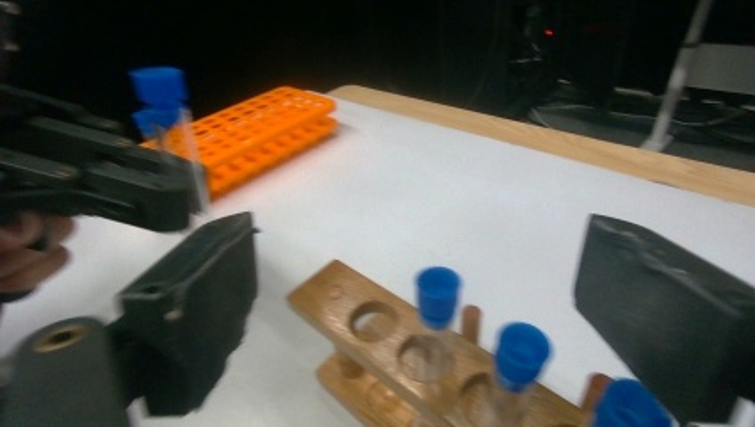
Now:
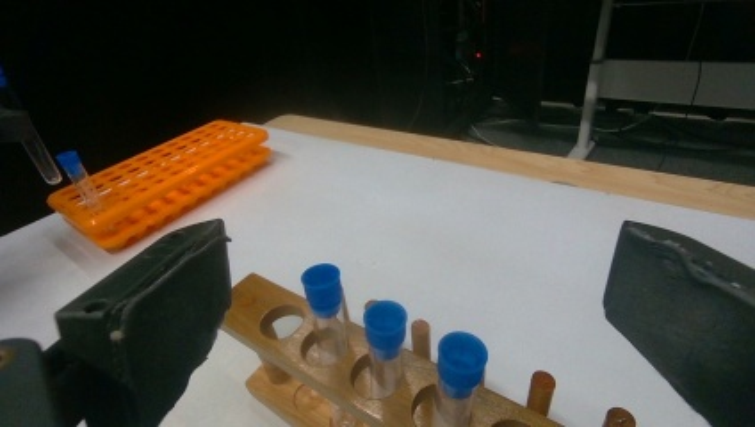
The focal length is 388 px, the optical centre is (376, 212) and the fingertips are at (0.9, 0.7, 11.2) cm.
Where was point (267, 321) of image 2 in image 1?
[354, 316]
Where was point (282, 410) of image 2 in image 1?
[354, 407]
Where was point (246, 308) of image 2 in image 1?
[331, 300]
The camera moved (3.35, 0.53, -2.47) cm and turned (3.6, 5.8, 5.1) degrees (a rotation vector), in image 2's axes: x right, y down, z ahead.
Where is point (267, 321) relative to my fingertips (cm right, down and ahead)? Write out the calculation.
Same point in image 1: (354, 316)
Lens distortion: small
Corrected for the turn = (354, 316) rotated by (-3.6, -5.8, -5.1) degrees = (324, 347)
Shift in x = 324 - 267 = 57 px
Pixels from centre = 324 - 376 = -52 px
Depth = (focal length * move right - pixels from centre * move ahead) / shift = (388 * 3.35 - (-52) * (-2.47)) / 57 = (1299.8 - 128.44) / 57 = 1171.36 / 57 = 20.6 cm
Right of the camera = (x - centre x) * depth / focal length = (267 - 376) * 20.6 / 388 = -5.8 cm
Down from the camera = (y - centre y) * depth / focal length = (321 - 212) * 20.6 / 388 = 5.8 cm
From the fingertips = (right, down, depth) - fingertips = (-5.8, 5.8, 20.6) - (0.9, 0.7, 11.2) = (-6.7, 5.1, 9.4) cm
If I closed now, would that point be between the fingertips? no
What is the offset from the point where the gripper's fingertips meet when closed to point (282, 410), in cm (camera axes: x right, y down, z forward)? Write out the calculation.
Same point in image 1: (354, 407)
Lens distortion: small
Corrected for the turn = (354, 407) rotated by (-3.6, -5.8, -5.1) degrees = (332, 444)
Shift in x = 332 - 282 = 50 px
Pixels from centre = 332 - 376 = -44 px
Depth = (focal length * move right - pixels from centre * move ahead) / shift = (388 * 3.35 - (-44) * (-2.47)) / 50 = (1299.8 - 108.68) / 50 = 1191.12 / 50 = 23.8 cm
Right of the camera = (x - centre x) * depth / focal length = (282 - 376) * 23.8 / 388 = -5.8 cm
Down from the camera = (y - centre y) * depth / focal length = (410 - 212) * 23.8 / 388 = 12.1 cm
From the fingertips = (right, down, depth) - fingertips = (-5.8, 12.1, 23.8) - (0.9, 0.7, 11.2) = (-6.7, 11.4, 12.6) cm
If I closed now, would that point be between the fingertips? no
